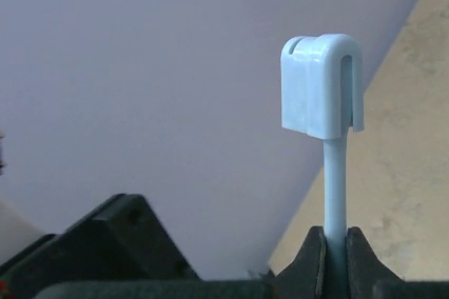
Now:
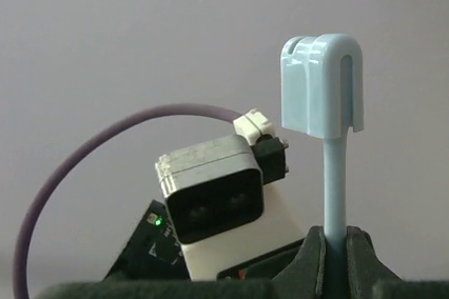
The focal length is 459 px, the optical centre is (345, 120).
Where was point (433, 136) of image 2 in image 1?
[244, 106]
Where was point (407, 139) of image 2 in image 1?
[216, 110]
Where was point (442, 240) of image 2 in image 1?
[253, 211]
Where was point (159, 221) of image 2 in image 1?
moved
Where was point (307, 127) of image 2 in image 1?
moved
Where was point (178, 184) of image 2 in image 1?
out of view
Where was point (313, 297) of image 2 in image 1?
on the gripper
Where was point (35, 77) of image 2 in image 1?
out of view
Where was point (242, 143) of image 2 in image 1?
moved
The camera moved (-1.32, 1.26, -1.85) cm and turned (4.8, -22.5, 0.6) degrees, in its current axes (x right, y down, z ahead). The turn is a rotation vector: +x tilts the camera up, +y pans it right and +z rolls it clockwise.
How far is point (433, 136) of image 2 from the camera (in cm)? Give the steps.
In image 1: (244, 106)
Lens distortion: small
Without the rotation = (244, 106) rotated by (-4.8, 22.5, -0.6) degrees = (427, 145)
Parallax in y = 145 - 136 = 9 px, too small to triangulate
Depth by eye ≈ 68.1 cm
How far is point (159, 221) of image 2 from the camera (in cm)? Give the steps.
In image 1: it moved, so can't triangulate
Depth by eye ≈ 27.2 cm
